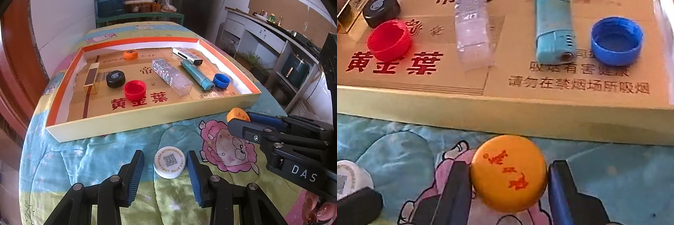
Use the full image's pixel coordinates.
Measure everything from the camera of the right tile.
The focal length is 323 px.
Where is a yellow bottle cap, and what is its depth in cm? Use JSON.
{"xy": [510, 180], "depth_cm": 11.6}
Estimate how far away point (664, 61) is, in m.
0.175
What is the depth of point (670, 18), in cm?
18.3
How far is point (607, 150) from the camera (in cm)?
14.7
